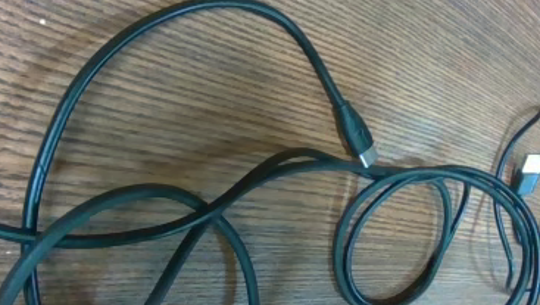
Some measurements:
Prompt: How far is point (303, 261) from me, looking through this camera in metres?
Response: 0.200 meters

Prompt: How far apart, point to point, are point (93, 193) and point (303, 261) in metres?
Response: 0.093 meters

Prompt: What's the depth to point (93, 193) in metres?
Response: 0.143 meters

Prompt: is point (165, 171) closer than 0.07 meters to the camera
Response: No

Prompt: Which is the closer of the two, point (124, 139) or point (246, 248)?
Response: Point (124, 139)

